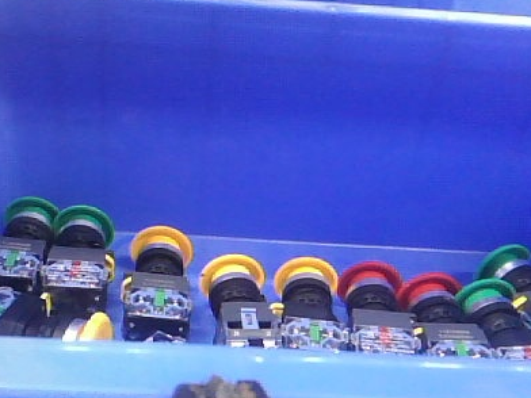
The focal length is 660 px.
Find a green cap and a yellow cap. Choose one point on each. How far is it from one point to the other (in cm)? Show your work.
Green cap: pixel (515, 251), depth ≈ 42.2 cm
Yellow cap: pixel (226, 264), depth ≈ 38.8 cm
Offset in the image plane ≈ 18.3 cm
Depth offset = 42.2 - 38.8 = 3.4 cm
Total distance = √(offset in the image plane² + depth offset²) = √(18.3² + 3.4²) = 18.6 cm
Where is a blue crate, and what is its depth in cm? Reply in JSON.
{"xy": [416, 138], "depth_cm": 43.8}
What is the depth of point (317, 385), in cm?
12.9
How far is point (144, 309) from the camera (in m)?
0.359
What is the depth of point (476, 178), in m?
0.453
